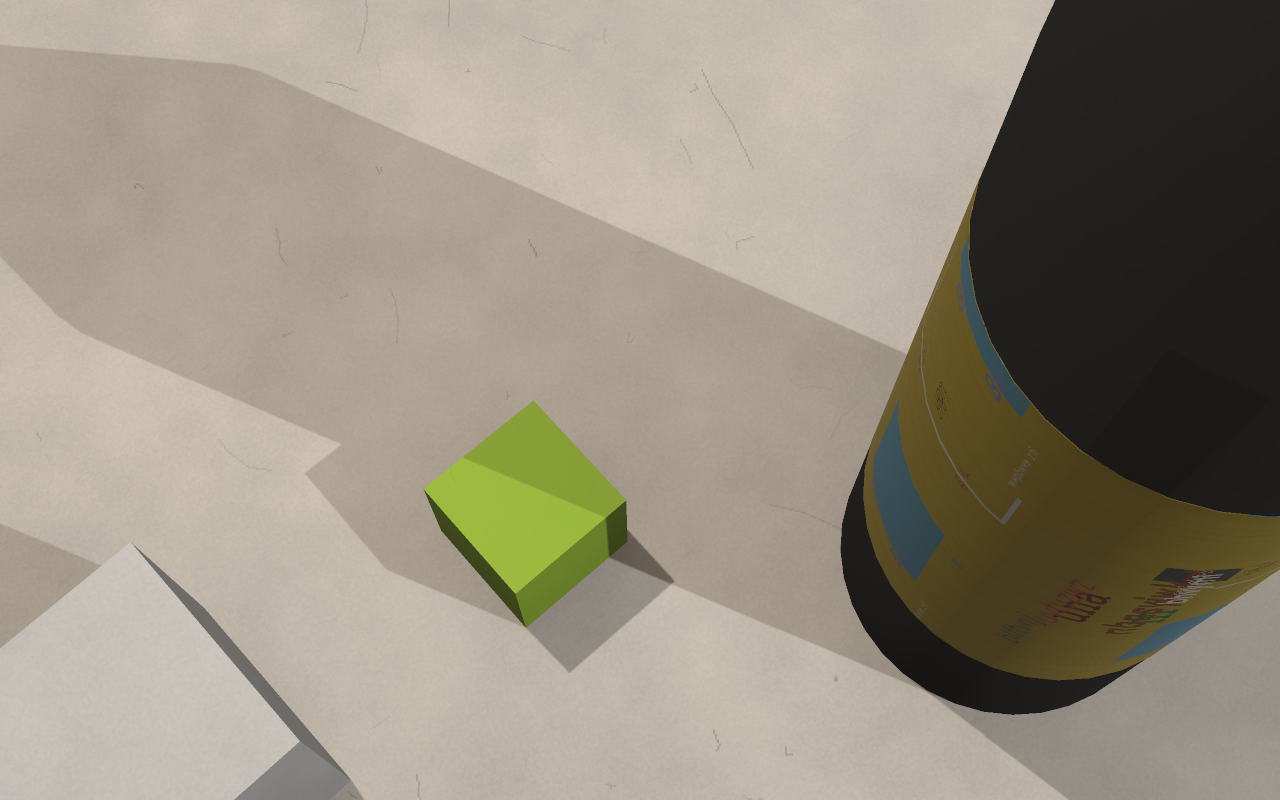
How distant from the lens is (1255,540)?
211mm

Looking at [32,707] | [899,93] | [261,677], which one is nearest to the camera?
[32,707]

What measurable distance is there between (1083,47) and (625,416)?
20.5cm

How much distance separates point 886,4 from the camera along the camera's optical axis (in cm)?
41.2

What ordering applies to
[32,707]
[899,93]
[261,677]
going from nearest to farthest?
[32,707]
[261,677]
[899,93]

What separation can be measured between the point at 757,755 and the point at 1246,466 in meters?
0.174

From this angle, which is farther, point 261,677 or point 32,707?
point 261,677

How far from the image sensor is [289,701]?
0.341 meters

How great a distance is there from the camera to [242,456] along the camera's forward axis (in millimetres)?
363

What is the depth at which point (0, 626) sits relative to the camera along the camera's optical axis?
347 millimetres

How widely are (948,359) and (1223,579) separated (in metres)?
0.055

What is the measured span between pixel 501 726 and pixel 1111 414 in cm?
18.8

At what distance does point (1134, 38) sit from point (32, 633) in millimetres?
231

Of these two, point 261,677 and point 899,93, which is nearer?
point 261,677

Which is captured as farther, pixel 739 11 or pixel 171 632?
pixel 739 11

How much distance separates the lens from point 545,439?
33.1 cm

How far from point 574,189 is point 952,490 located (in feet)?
0.563

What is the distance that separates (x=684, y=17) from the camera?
411 mm

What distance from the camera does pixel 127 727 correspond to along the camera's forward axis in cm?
28.5

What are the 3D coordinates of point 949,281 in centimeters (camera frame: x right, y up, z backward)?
(4.8, 1.8, -23.0)

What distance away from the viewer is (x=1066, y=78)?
0.176m

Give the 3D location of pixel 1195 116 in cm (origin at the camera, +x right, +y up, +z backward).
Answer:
(5.9, 3.0, -15.7)

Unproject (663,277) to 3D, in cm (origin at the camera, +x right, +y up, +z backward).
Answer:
(0.6, 3.1, -38.1)
